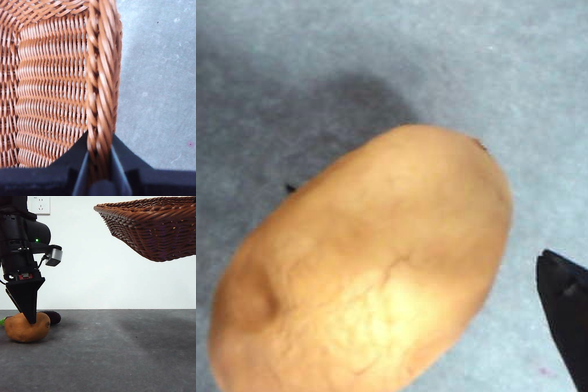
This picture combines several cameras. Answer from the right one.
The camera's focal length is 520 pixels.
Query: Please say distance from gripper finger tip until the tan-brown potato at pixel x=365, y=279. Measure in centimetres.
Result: 1.4 cm
